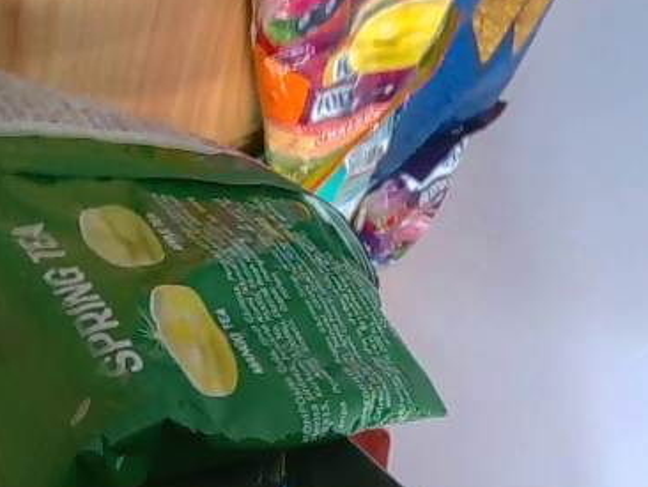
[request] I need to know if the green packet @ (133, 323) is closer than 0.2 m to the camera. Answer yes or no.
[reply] yes
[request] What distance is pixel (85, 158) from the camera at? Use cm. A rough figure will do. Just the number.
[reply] 12
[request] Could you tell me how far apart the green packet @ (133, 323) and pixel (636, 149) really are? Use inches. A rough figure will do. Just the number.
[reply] 20
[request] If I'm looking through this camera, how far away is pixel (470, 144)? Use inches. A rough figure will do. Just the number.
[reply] 24
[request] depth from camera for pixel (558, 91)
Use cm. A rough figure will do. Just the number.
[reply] 55
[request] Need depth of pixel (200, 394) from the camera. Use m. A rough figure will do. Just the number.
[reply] 0.09
